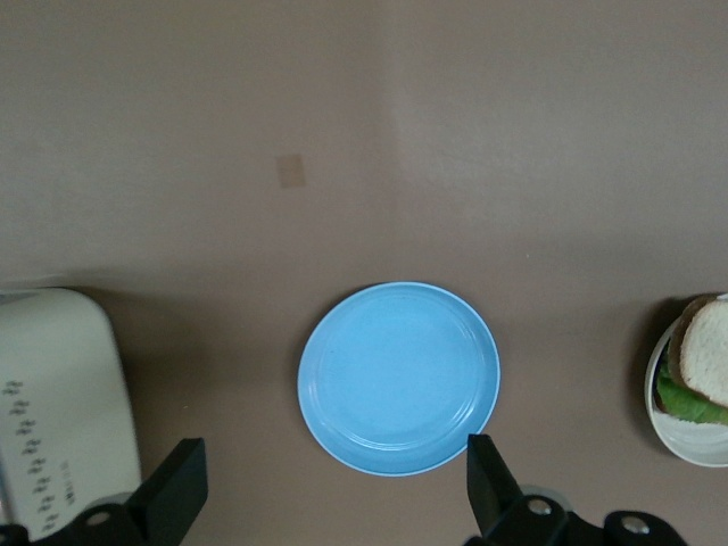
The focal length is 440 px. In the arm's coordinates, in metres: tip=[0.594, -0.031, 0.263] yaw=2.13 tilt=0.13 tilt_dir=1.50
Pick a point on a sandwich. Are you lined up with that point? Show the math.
Sandwich: at (708, 362)
Spot straight below the gripper: (327, 297)
Gap right in the image ≈ 0.376 m
Gap up in the image ≈ -0.075 m
Image right, in the arm's axes = (cos(yaw), sin(yaw)) = (cos(2.13), sin(2.13)) = (-0.531, 0.848)
Image up, in the arm's axes = (-sin(yaw), cos(yaw)) = (-0.848, -0.531)
Move = gap right · image right + gap up · image up = 0.376 · (-0.531, 0.848) + (-0.075) · (-0.848, -0.531) = (-0.136, 0.359) m
Goal = tip + move = (0.594, -0.031) + (-0.136, 0.359) = (0.458, 0.328) m
Length of the move = √((-0.136)² + 0.359²) = 0.384 m
Lined up (within 0.02 m)? 0.384 ≥ 0.02, so no
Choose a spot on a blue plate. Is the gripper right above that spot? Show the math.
Blue plate: at (398, 377)
Spot straight below the gripper: (327, 297)
Gap right in the image ≈ 0.067 m
Gap up in the image ≈ -0.083 m
Image right, in the arm's axes = (cos(yaw), sin(yaw)) = (cos(2.13), sin(2.13)) = (-0.531, 0.848)
Image up, in the arm's axes = (-sin(yaw), cos(yaw)) = (-0.848, -0.531)
Move = gap right · image right + gap up · image up = 0.067 · (-0.531, 0.848) + (-0.083) · (-0.848, -0.531) = (0.035, 0.101) m
Goal = tip + move = (0.594, -0.031) + (0.035, 0.101) = (0.629, 0.070) m
Length of the move = √(0.035² + 0.101²) = 0.107 m
Lined up (within 0.02 m)? 0.107 ≥ 0.02, so no
